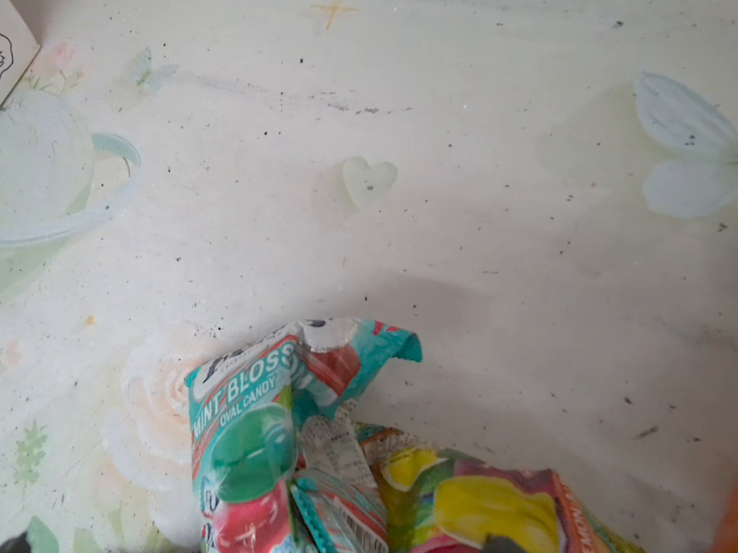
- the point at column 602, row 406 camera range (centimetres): 24
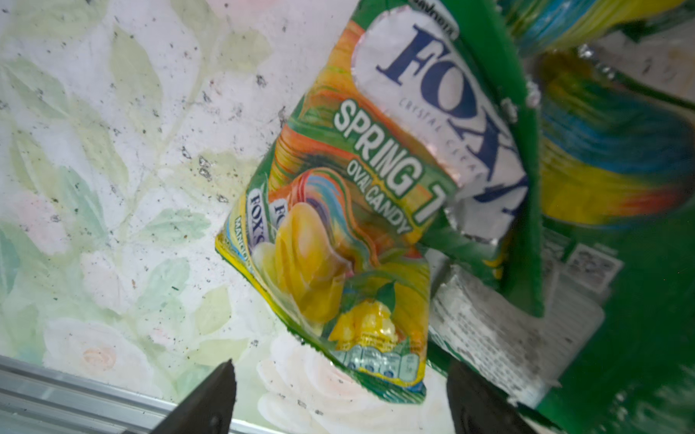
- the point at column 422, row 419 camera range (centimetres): 20
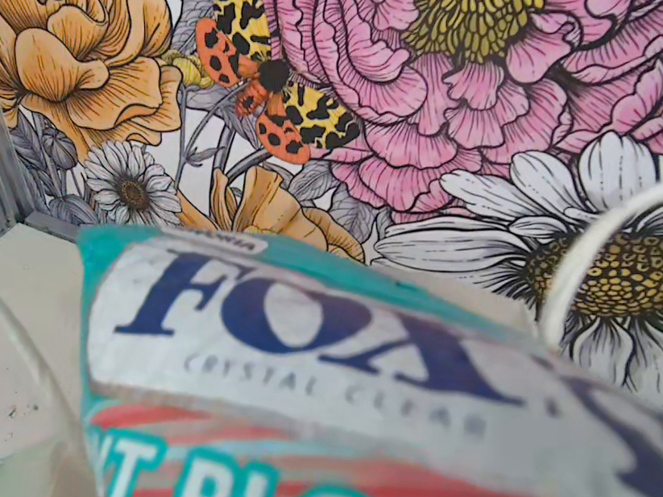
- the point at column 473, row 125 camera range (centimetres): 41
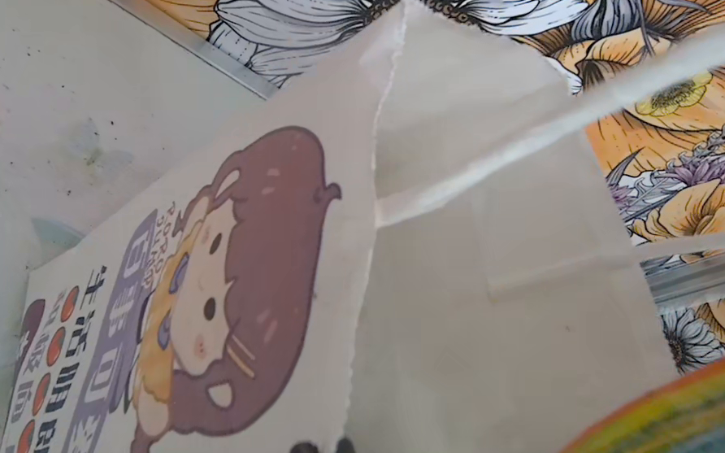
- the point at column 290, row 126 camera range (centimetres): 15
